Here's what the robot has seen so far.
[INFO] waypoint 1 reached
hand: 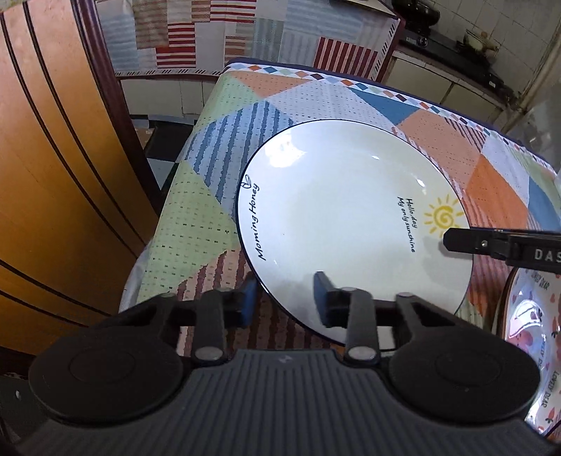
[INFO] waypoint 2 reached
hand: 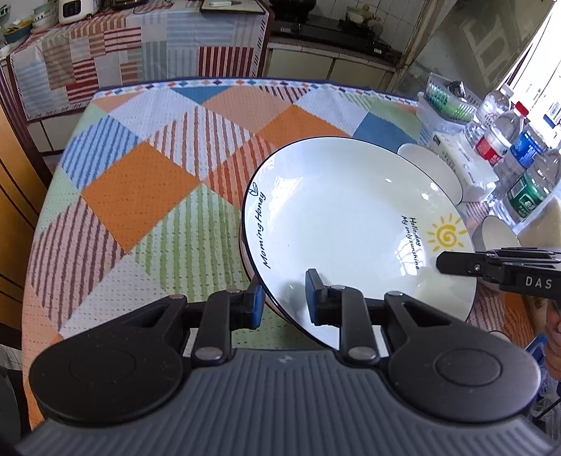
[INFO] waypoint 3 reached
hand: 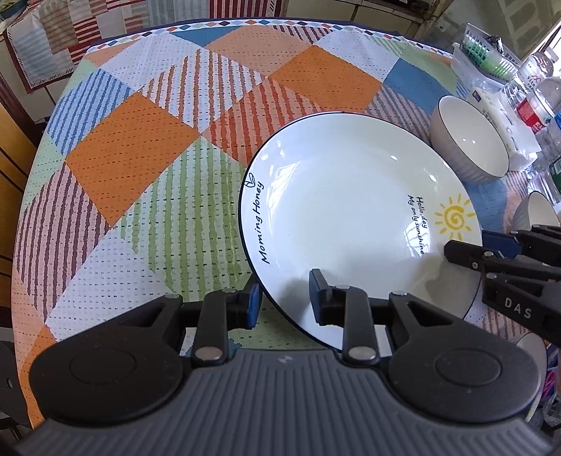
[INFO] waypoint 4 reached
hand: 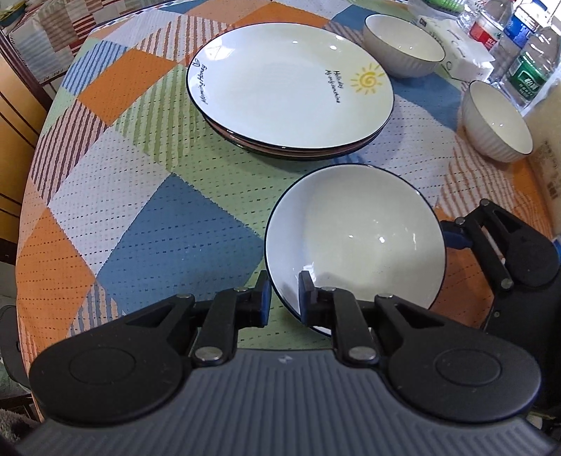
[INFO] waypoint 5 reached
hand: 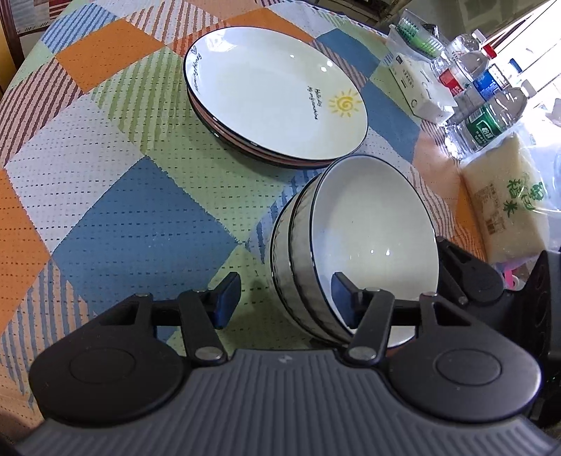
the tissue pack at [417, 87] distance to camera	39.1 cm
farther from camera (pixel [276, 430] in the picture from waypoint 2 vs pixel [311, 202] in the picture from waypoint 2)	pixel [311, 202] in the picture from waypoint 2
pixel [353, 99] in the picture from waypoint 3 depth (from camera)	30.0 cm
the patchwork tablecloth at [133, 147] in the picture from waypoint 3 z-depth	23.2 cm
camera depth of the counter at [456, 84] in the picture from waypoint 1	92.8 cm
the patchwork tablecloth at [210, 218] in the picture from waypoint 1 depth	20.3 cm
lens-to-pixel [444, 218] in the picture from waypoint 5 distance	33.6 cm
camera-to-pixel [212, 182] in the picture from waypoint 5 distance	22.6 cm
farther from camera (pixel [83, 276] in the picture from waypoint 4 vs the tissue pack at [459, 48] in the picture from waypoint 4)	the tissue pack at [459, 48] in the picture from waypoint 4
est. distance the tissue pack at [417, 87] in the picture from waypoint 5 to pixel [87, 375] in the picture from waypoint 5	53.0 cm
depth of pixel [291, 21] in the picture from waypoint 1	81.2 cm
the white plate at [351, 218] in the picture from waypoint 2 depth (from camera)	19.8 cm
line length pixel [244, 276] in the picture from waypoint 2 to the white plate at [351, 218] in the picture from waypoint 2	12.4 cm
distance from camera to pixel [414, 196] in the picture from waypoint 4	16.8 cm
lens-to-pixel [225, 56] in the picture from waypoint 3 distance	30.6 cm
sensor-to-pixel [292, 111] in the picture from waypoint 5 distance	26.3 cm
